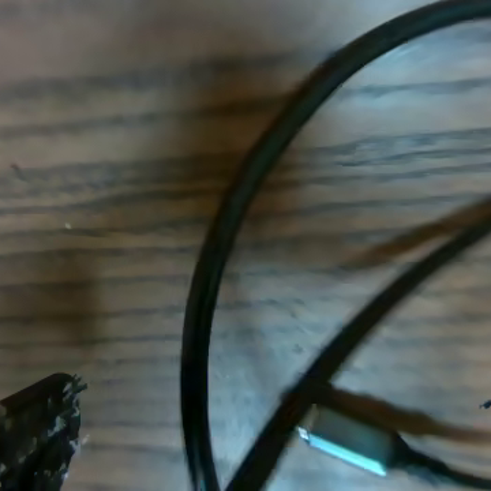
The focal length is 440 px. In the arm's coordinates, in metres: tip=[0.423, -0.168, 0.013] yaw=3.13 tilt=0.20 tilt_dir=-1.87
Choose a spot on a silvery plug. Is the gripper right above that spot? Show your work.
Silvery plug: at (347, 448)
Spot straight below the gripper: (292, 364)
Offset right in the image: about 0.013 m
Offset up in the image: about -0.020 m
Image right, in the arm's axes = (cos(yaw), sin(yaw)) = (cos(3.13), sin(3.13)) = (-1.000, 0.012)
Image up, in the arm's axes = (-sin(yaw), cos(yaw)) = (-0.012, -1.000)
Move = offset right * image right + offset up * image up = 0.013 * (-1.000, 0.012) + (-0.020) * (-0.012, -1.000) = (-0.013, 0.020) m
New position = tip + move = (0.423, -0.168) + (-0.013, 0.020) = (0.410, -0.148) m
Distance to move = sqrt((-0.013)^2 + 0.020^2) = 0.024 m
Lined up (within 0.02 m)? 0.024 >= 0.02, so no
